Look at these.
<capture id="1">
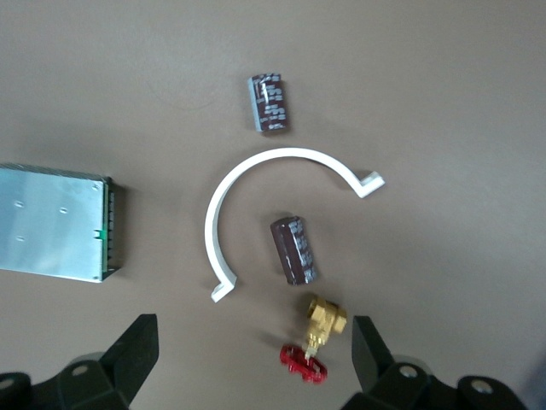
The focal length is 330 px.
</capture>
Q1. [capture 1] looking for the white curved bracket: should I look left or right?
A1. right

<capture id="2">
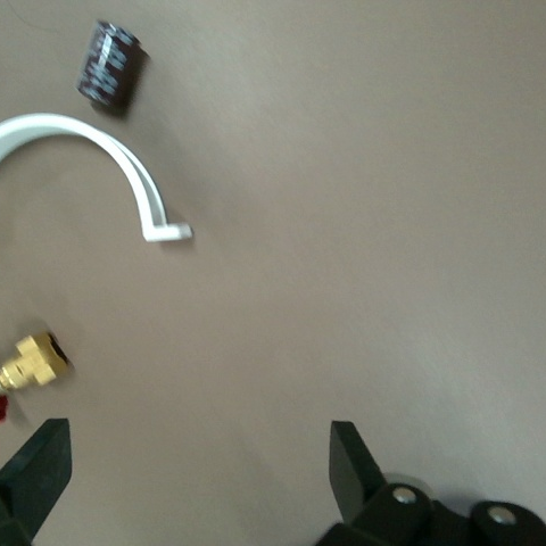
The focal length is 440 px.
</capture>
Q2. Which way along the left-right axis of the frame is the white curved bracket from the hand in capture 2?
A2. left

